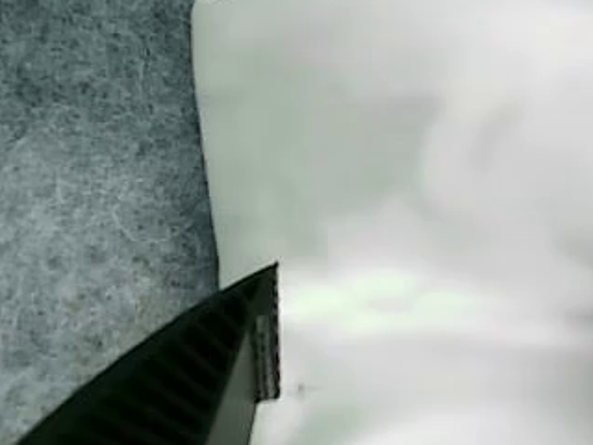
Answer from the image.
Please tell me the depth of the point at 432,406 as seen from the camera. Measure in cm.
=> About 14.8 centimetres
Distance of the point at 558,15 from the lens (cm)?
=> About 12.6 centimetres
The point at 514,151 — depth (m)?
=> About 0.132 metres
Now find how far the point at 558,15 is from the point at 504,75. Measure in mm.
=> About 12 millimetres
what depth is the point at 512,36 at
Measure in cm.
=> About 12.7 centimetres
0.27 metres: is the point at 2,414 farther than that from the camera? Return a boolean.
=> False
